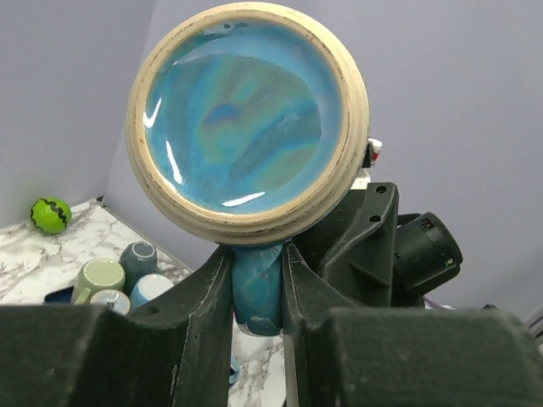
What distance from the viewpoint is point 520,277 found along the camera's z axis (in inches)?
25.57

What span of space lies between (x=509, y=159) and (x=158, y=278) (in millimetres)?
713

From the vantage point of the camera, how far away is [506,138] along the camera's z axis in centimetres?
58.9

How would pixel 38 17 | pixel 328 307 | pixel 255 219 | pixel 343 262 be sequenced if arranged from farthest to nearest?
1. pixel 38 17
2. pixel 343 262
3. pixel 255 219
4. pixel 328 307

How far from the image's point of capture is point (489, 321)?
1.30 inches

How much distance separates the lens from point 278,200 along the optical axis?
0.345 ft

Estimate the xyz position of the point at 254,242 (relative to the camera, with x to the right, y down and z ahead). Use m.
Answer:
(-0.006, 0.011, 0.108)

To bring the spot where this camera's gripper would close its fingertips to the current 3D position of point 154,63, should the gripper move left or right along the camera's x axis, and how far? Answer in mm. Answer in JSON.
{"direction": "left", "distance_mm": 33}

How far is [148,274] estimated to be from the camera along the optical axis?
2.293 feet

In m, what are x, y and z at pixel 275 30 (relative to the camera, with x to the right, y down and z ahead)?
(0.000, -0.057, 0.106)

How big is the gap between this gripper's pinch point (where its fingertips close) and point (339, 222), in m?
0.122

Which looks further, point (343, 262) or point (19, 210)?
point (19, 210)

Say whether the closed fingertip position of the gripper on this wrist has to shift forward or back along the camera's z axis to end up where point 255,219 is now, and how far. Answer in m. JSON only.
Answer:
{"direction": "back", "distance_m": 0.045}

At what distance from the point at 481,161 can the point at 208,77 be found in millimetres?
650

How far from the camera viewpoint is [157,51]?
0.362 ft

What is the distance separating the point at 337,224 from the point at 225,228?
0.164 meters

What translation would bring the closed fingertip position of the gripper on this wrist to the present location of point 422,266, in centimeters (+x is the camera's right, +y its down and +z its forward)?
(13.9, 3.4, 14.5)

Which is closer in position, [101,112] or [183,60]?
[183,60]

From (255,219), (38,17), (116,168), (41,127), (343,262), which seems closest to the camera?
(255,219)

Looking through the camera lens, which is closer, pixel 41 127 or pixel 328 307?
pixel 328 307

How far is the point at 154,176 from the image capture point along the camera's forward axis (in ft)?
0.354

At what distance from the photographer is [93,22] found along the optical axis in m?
0.631

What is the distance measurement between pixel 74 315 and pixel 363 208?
216 mm

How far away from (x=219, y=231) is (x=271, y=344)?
767mm

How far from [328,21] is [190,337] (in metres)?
0.689

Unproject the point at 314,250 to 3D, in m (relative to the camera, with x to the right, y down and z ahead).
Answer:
(0.031, 0.032, 0.251)

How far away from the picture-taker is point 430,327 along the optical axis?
0.033 meters
